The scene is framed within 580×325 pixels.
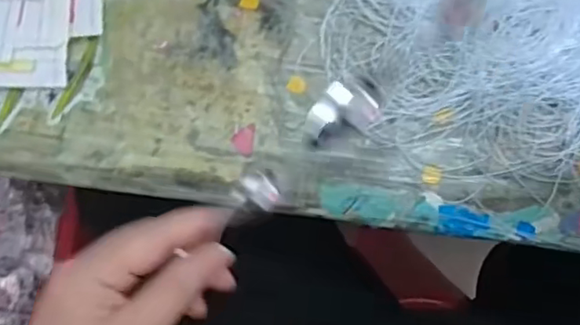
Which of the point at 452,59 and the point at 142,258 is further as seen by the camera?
the point at 452,59

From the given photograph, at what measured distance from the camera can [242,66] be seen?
1.225 ft

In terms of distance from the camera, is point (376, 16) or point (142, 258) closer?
point (142, 258)

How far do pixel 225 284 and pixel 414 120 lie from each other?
14.6cm

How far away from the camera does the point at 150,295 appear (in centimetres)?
29.3

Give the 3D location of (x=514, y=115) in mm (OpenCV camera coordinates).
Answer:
(138, -29, 352)

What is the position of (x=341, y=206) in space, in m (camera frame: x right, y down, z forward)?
(0.031, 0.026, 0.361)

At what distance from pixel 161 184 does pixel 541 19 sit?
25.4 centimetres

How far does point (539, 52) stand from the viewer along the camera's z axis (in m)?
0.35

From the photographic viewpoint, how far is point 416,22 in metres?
0.36

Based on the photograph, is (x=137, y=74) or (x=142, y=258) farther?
(x=137, y=74)

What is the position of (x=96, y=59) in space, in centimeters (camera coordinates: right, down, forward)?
(-11.8, -6.4, 37.9)

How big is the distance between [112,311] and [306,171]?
0.13 metres

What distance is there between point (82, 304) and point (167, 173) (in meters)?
0.11

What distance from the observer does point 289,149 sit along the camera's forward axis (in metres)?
0.36

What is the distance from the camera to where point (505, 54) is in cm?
35.3

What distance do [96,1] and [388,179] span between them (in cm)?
20.9

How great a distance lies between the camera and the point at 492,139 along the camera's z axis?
35.4 centimetres

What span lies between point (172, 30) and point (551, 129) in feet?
0.80

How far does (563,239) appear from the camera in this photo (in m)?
0.35

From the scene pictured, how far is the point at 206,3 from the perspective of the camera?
38.2cm
